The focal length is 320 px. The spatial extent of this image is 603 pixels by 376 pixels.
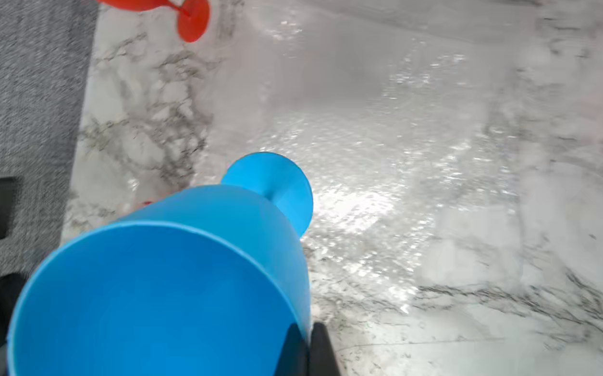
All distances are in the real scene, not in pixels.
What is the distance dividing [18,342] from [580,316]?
1.237ft

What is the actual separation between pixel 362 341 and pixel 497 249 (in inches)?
6.80

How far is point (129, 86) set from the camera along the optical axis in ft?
1.96

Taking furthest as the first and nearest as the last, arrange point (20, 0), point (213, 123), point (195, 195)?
point (20, 0) → point (213, 123) → point (195, 195)

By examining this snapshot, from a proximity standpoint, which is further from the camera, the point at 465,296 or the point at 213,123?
the point at 213,123

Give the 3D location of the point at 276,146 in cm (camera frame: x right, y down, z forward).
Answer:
(-3.4, -5.4, 43.7)

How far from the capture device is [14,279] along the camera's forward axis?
0.24 m

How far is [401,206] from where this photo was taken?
0.36 meters

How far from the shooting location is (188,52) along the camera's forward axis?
20.58 inches

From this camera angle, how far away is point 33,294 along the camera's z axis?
0.10 m

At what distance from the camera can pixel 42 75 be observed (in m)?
0.64

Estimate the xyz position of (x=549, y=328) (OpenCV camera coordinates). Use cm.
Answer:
(22.3, 11.7, 29.3)

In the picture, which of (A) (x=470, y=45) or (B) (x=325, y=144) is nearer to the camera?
(A) (x=470, y=45)

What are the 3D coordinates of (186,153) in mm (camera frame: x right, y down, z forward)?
(-185, -54, 521)

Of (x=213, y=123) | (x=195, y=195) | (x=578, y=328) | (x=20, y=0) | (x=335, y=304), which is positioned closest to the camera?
(x=195, y=195)

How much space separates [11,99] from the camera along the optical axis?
614mm

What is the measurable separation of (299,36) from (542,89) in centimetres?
28.4

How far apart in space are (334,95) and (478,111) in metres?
0.16

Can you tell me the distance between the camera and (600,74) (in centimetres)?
27.3

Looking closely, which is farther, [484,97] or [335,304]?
[335,304]

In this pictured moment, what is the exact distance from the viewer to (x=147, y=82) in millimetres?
571

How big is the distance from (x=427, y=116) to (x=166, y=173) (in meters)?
0.42

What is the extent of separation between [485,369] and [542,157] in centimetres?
19.6
